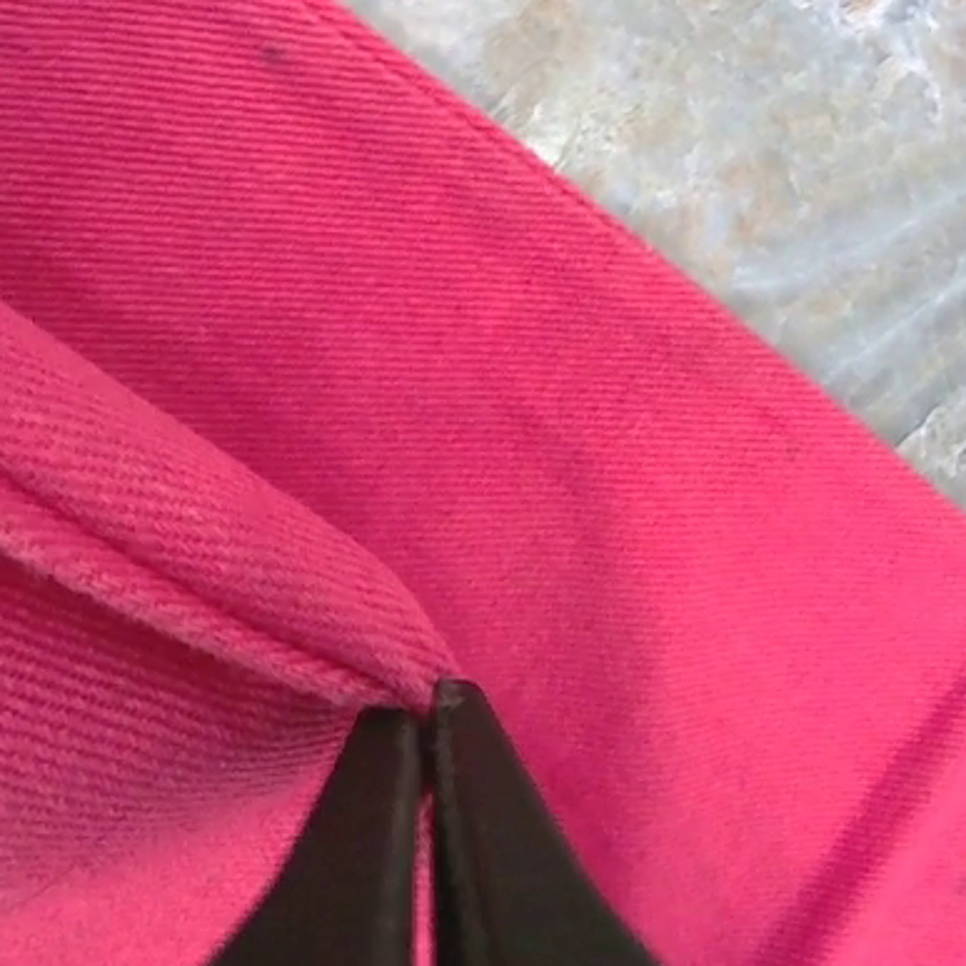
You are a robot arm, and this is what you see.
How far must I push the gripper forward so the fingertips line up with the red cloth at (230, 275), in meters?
Roughly 0.055 m.

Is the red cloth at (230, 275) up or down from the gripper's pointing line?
It's up.

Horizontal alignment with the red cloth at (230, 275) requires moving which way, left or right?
I'm going with left.

